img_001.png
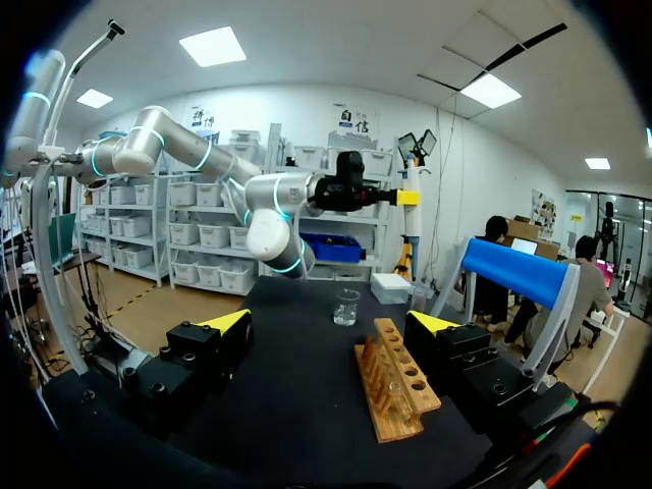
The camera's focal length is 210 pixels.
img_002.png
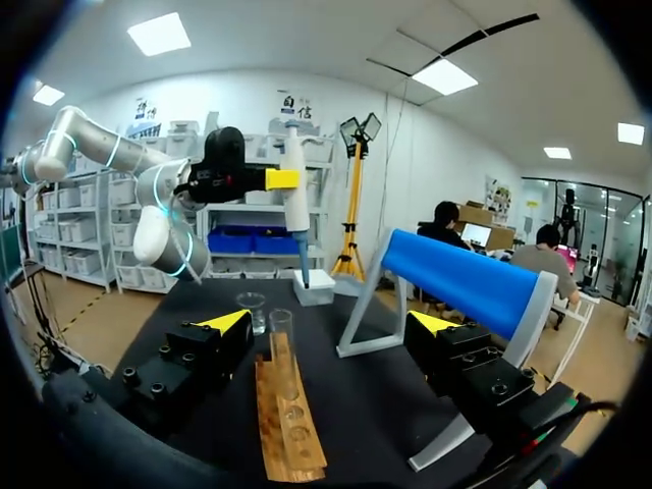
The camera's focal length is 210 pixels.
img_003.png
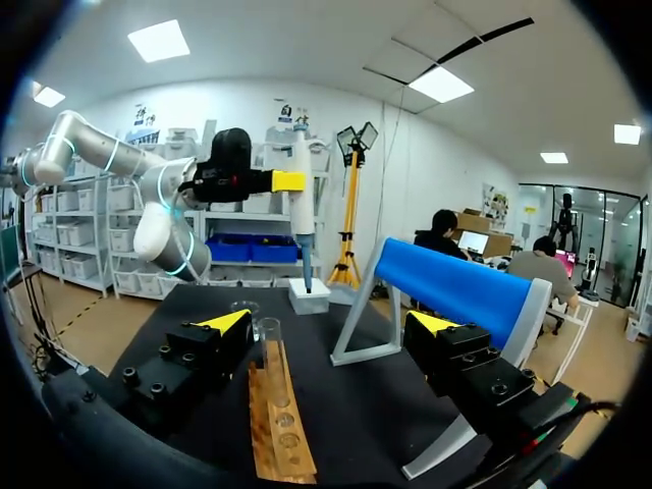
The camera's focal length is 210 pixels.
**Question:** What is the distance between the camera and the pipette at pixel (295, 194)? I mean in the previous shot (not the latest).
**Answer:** 1 ft

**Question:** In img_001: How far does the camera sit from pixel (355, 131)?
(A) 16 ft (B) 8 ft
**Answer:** (B)

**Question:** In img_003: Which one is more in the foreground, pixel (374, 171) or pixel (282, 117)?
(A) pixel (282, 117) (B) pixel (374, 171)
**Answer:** (A)

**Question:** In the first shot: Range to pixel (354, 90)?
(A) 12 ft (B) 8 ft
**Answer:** (B)

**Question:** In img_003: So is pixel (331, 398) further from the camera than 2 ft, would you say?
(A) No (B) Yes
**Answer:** (A)

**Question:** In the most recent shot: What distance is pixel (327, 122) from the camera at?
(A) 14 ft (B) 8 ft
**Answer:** (B)

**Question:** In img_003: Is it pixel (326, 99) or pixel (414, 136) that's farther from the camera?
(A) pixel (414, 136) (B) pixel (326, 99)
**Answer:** (A)

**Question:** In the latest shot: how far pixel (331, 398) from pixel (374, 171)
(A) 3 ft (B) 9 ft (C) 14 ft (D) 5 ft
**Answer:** (B)

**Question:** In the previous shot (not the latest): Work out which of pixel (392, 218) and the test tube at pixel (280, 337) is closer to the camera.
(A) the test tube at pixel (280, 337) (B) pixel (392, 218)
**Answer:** (A)

